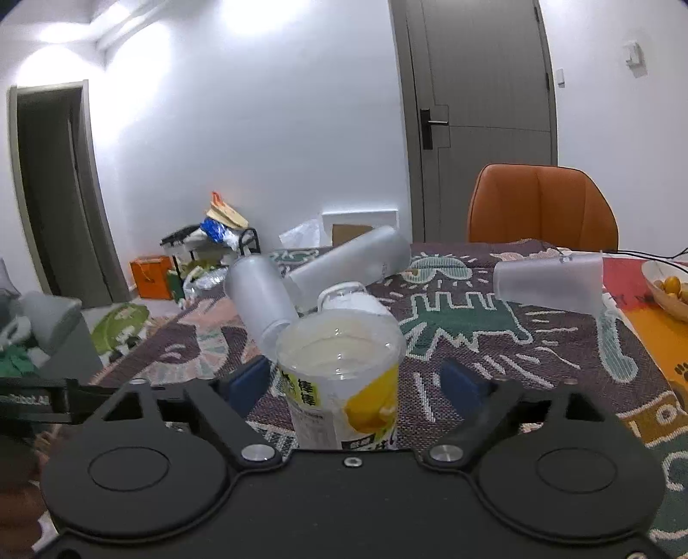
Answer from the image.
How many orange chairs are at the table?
There is one orange chair.
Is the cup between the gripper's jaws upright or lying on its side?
It is standing upright.
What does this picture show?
A black gripper is around a plastic cup with a yellow label on a table covered by a patterned cloth, with more translucent cups, an orange chair and grey doors behind it.
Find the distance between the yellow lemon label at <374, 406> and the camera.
approximately 14.3 centimeters
